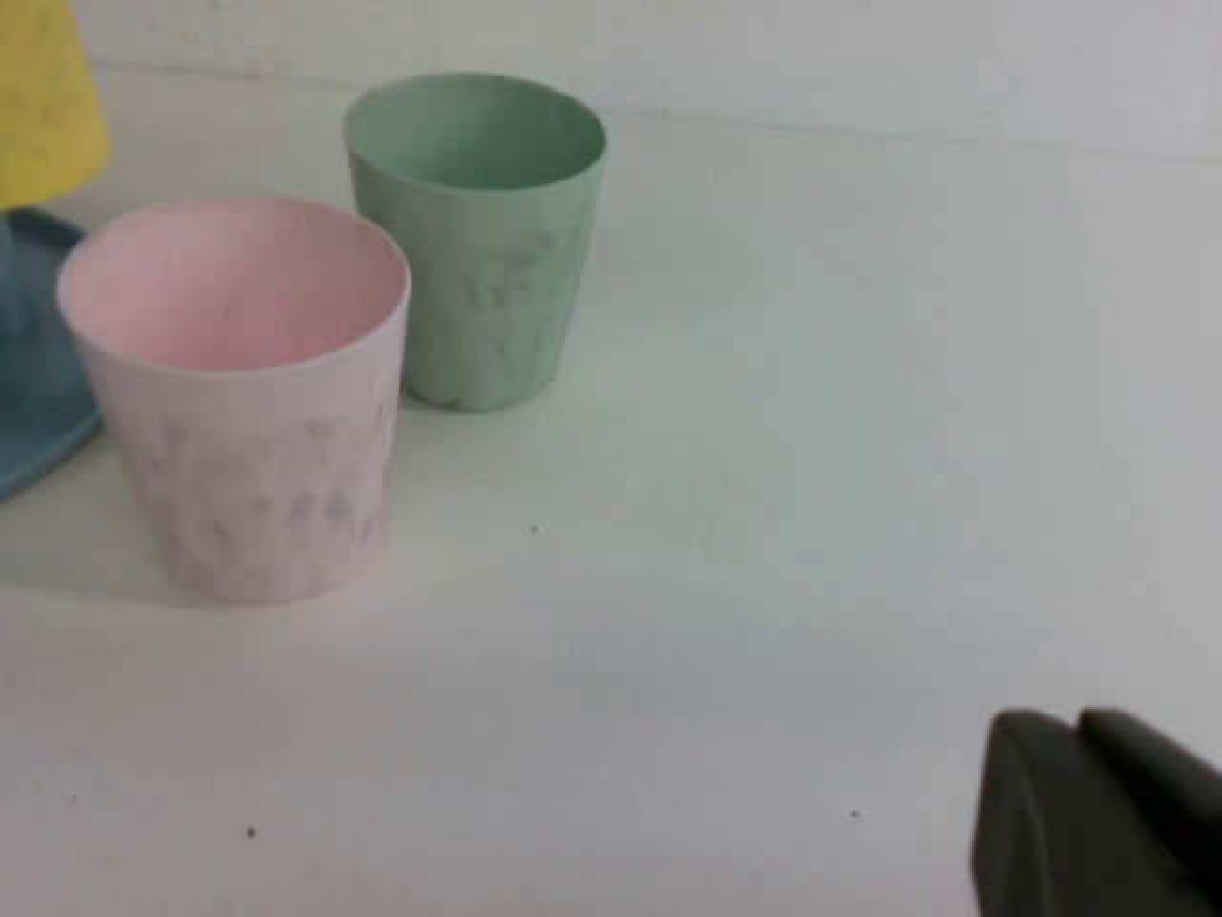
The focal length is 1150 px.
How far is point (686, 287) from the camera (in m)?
0.45
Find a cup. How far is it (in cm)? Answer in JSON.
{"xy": [239, 323], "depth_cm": 31.3}
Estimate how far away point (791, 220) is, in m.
0.50
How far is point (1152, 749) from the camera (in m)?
0.10
